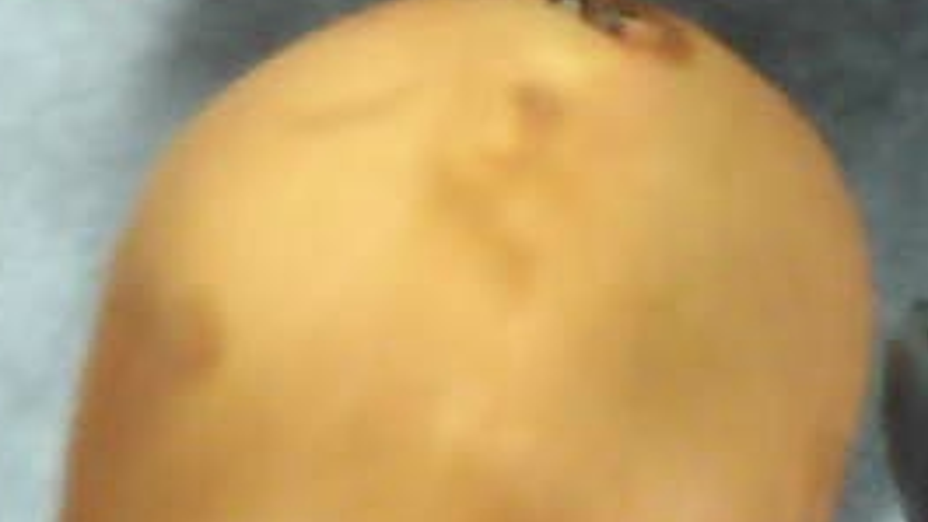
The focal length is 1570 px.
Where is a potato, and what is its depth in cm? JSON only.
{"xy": [474, 376], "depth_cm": 10.3}
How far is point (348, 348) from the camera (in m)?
0.106
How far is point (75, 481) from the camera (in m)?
0.121
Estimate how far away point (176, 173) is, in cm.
12.3
